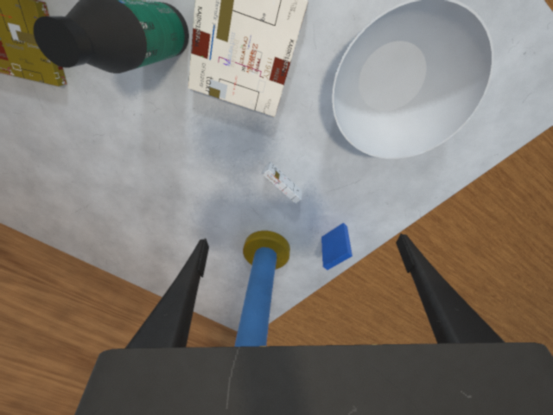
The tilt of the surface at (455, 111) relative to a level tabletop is 70°.
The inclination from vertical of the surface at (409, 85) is 90°.
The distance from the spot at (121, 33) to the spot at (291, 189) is 266 mm.
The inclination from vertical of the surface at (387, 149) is 16°.
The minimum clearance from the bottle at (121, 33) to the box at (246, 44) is 10 mm.
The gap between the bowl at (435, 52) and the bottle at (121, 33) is 175 mm.
